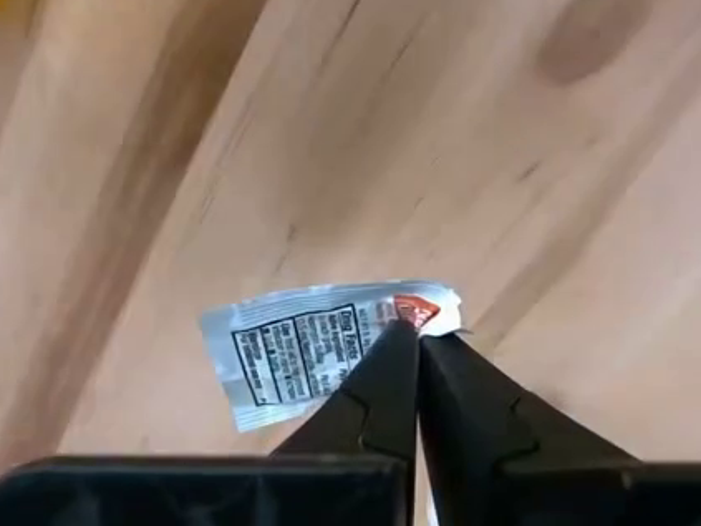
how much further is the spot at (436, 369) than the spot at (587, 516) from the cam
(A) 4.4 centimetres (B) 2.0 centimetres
A

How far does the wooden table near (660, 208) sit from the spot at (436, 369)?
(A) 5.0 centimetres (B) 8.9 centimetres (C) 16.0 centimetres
B

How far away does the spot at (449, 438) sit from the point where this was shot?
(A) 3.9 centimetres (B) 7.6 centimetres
B

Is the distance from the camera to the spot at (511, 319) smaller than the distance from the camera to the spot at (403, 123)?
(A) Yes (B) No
B

